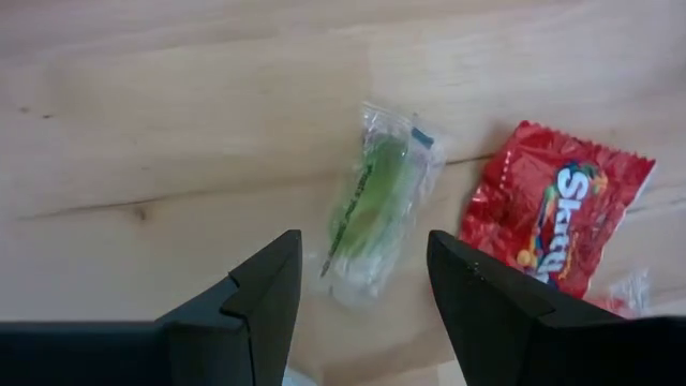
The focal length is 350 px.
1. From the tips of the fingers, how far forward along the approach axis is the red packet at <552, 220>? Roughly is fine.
2 centimeters
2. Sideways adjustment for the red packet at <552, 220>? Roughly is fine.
right by 7 centimeters
